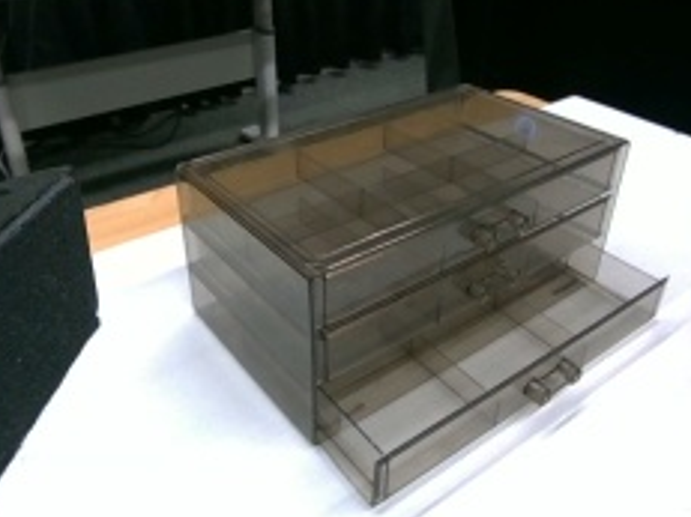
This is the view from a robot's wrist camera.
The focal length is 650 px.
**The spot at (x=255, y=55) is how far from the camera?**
Looks like 1.780 meters.

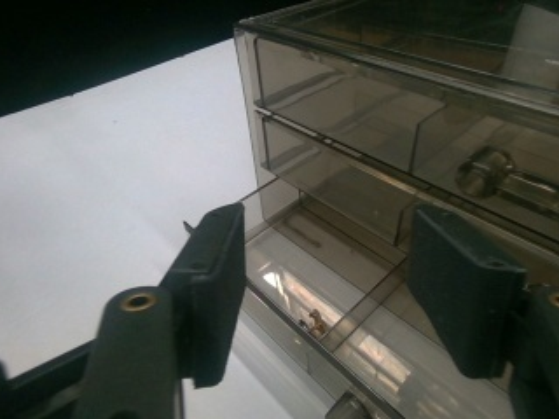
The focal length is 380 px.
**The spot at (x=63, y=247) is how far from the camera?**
Looks like 0.212 meters.

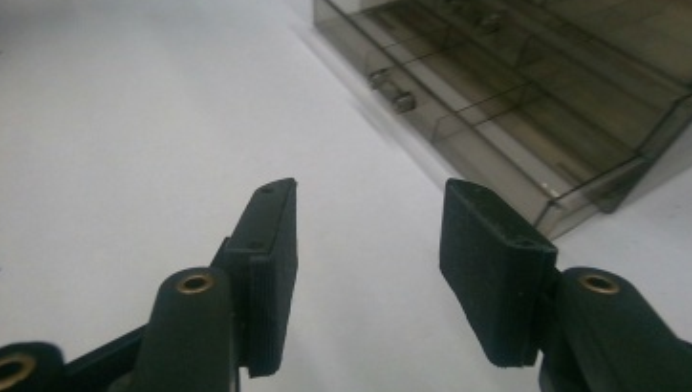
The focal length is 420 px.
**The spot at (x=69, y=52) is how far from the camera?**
Looks like 0.285 meters.

